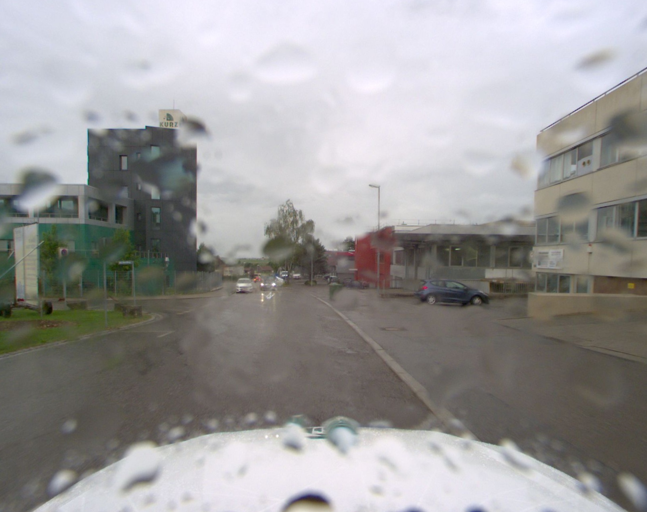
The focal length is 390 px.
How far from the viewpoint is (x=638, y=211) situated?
15.9 m

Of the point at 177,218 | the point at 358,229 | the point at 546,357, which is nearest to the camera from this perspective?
the point at 546,357

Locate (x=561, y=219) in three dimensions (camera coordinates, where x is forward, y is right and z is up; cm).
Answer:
(2105, 1261, 187)

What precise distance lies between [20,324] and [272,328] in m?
9.15

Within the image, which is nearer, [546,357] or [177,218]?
[546,357]

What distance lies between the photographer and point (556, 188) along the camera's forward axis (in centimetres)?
2149

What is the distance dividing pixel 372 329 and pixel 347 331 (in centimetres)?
73

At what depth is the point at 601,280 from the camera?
1791 cm

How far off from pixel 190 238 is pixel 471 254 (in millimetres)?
36226

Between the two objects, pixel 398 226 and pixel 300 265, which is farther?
pixel 300 265

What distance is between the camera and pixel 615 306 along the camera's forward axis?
13431 mm

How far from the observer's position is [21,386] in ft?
18.4

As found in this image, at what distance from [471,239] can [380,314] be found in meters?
20.0

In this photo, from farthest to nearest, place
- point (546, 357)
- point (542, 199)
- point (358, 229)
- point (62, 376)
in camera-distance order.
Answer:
point (358, 229)
point (542, 199)
point (546, 357)
point (62, 376)

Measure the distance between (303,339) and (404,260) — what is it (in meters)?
39.7

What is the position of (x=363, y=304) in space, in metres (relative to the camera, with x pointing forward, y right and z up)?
(20.78, 2.13, -2.62)

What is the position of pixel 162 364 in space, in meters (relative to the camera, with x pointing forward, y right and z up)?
(7.09, -3.02, -2.00)

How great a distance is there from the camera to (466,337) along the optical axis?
9351 millimetres

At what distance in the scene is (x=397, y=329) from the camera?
10972 millimetres

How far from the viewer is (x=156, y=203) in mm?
51805

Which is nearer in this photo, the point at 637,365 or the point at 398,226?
the point at 637,365

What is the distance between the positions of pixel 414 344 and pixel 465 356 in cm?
152

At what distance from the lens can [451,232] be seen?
35.6 m
